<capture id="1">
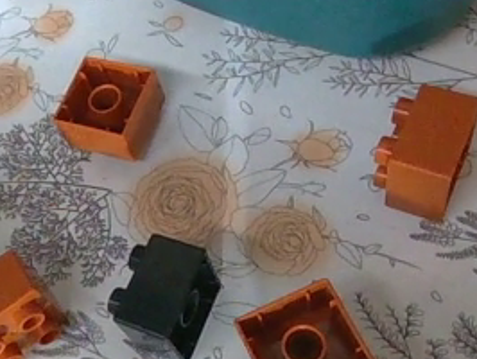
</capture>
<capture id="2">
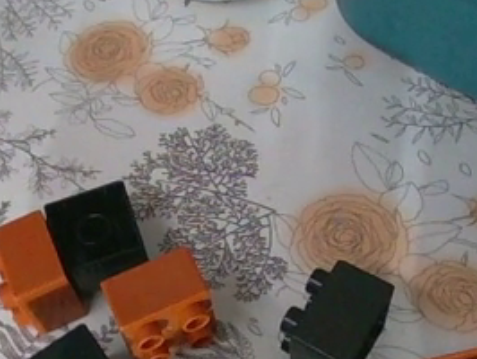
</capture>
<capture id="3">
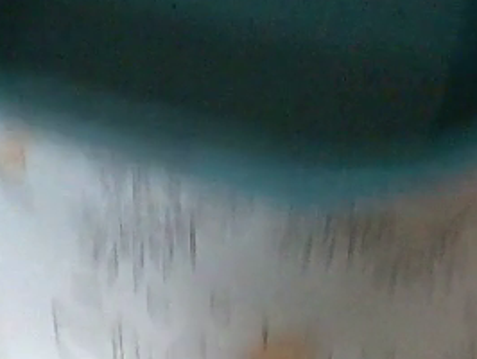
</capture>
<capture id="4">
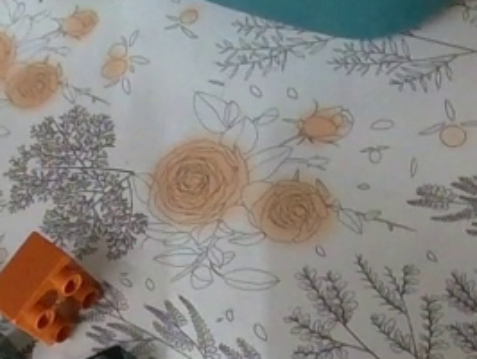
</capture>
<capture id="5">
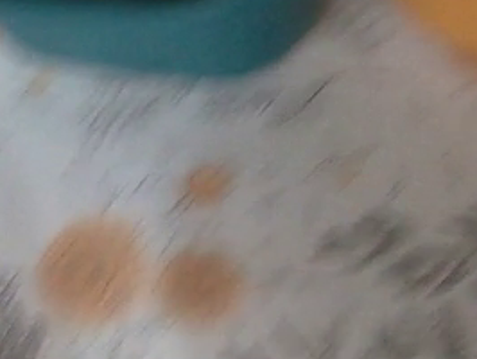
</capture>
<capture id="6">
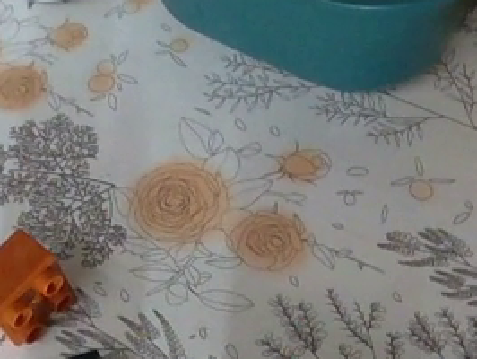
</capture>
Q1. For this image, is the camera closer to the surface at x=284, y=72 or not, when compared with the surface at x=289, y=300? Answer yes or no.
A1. no

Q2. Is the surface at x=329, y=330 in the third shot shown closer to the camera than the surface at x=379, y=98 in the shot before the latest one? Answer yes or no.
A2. yes

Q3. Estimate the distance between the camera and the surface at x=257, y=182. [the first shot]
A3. 26.4 cm

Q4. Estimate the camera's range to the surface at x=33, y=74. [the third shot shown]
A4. 18.9 cm

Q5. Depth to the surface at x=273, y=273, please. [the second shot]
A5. 26.1 cm

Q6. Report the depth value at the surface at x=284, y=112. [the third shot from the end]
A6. 29.5 cm

